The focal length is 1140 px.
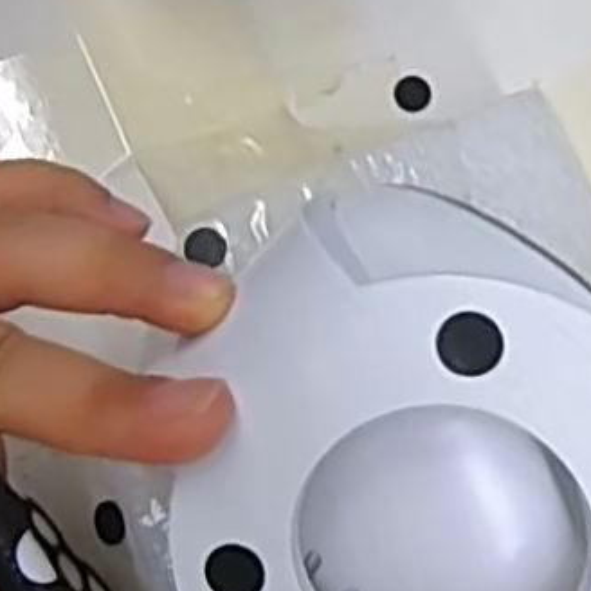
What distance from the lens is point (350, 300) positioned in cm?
17.8

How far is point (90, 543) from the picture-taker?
10.31 inches

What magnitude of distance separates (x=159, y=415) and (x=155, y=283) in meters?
0.03

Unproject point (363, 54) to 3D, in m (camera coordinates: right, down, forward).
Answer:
(0.019, -0.068, 0.328)

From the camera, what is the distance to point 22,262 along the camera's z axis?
0.20m

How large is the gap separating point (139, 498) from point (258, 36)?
0.462 feet

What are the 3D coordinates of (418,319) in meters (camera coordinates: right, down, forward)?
(0.019, 0.004, 0.176)

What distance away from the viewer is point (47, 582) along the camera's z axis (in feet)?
0.58

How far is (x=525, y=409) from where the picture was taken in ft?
0.58

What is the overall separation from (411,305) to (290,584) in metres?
0.05

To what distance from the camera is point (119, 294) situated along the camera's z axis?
19.2cm

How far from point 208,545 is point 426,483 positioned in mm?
39

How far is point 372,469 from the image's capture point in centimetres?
19.7

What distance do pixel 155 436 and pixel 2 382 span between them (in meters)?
0.03

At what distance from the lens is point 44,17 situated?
0.33 m

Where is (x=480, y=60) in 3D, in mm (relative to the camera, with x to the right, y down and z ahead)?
(52, -66, 328)

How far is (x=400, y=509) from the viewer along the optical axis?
0.20 meters
